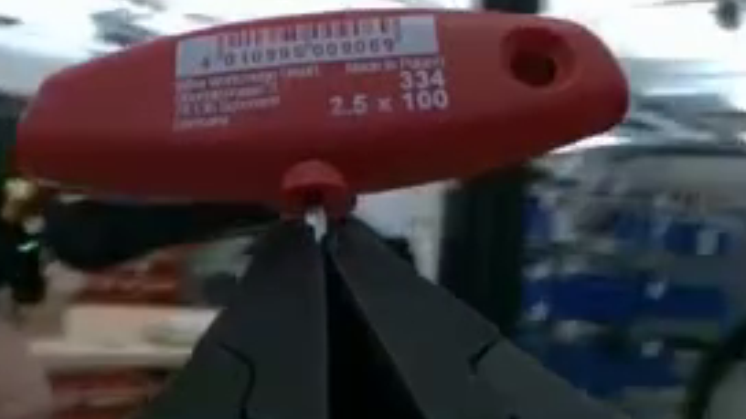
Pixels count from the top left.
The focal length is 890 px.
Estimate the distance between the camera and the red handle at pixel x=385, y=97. 0.108 meters
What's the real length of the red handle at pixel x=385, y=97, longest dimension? 0.075 meters
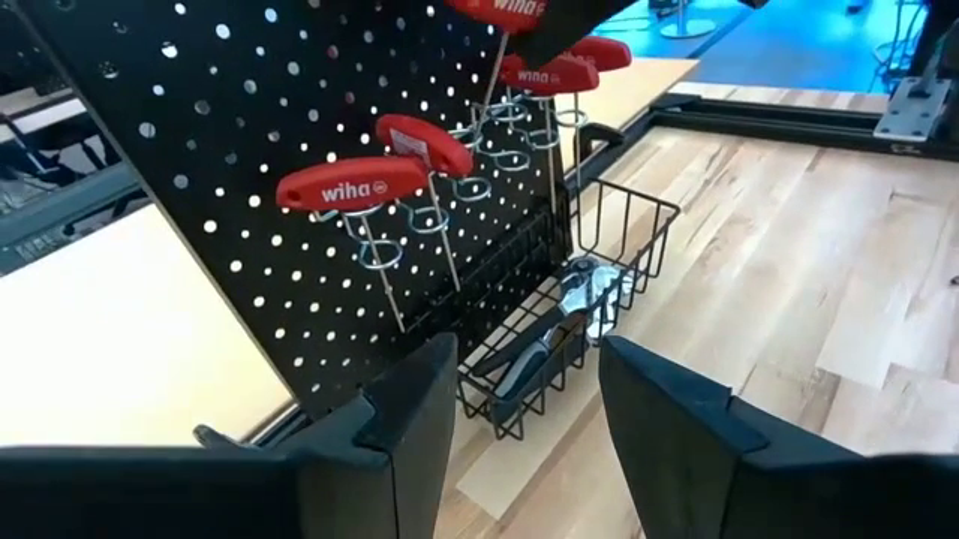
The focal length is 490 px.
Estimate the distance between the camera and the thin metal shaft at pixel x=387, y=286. 0.345 meters
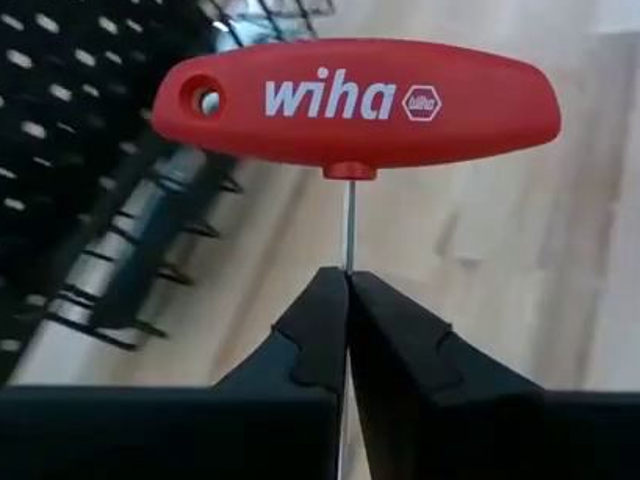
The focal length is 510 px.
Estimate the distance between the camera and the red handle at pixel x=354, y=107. 0.091 meters
